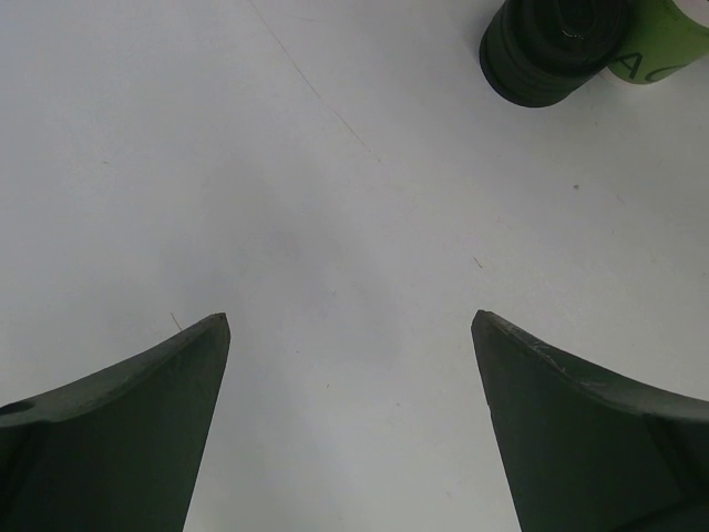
**Question:** Distance, please: fingertips to the green cup seen at (668, 36). No need to be exact. Tell me briefly.
**Answer:** About 30cm.

**Question:** Is the black lid seen at (543, 47) at a distance of less than 20cm from the tips of the gripper fingers? Reply YES or NO.
**Answer:** NO

